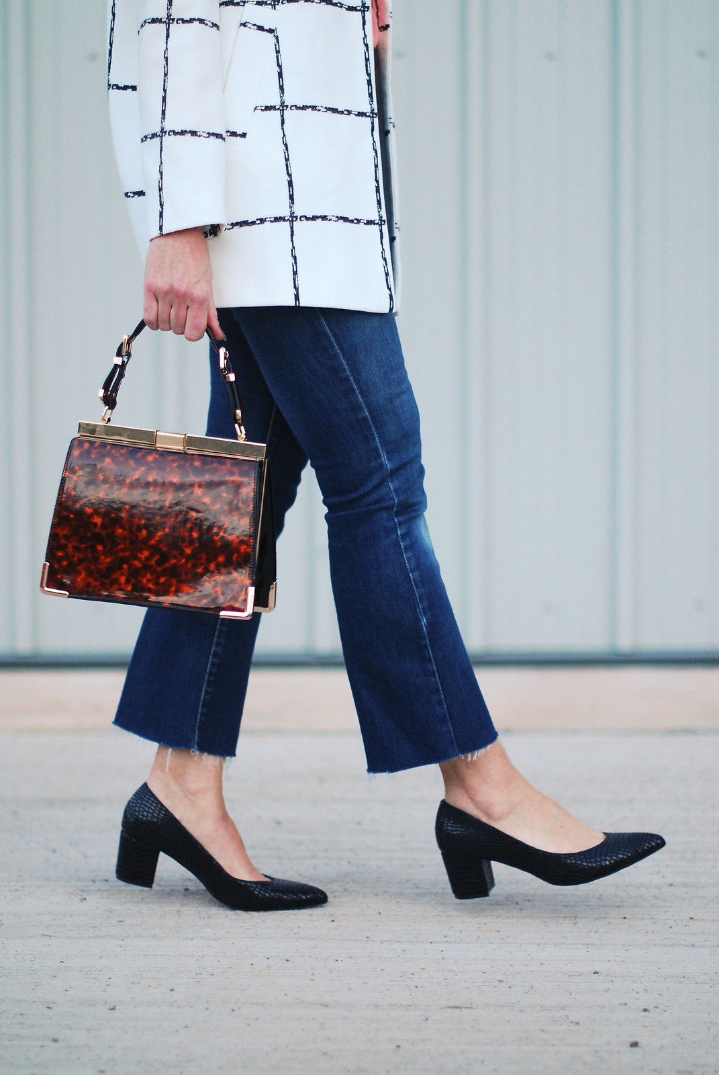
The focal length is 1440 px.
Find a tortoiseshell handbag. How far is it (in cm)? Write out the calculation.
Position in the image: (162, 513)
Edge pixels: (66, 465), (274, 569)
Size in pixels = sqrt((274 - 66)^2 + (569 - 465)^2) = 233 px
Real size ≈ 24.4 cm
Distance = focal length * real size / size in pixels = 1440 * 24.4 / 233 = 150.8 cm
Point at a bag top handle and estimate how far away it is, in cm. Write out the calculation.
Position in the image: (127, 355)
Edge pixels: (110, 371), (236, 385)
Size in pixels = sqrt((236 - 110)^2 + (385 - 371)^2) = 127 px
Real size ≈ 13.7 cm
Distance = focal length * real size / size in pixels = 1440 * 13.7 / 127 = 155.3 cm
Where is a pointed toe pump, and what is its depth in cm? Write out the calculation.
Position in the image: (546, 865)
Edge pixels: (441, 850), (662, 846)
Size in pixels = sqrt((662 - 441)^2 + (850 - 846)^2) = 221 px
Real size ≈ 24.4 cm
Distance = focal length * real size / size in pixels = 1440 * 24.4 / 221 = 159.0 cm
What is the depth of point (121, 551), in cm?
150.7
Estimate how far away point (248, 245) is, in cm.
152.5
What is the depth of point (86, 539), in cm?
151.2
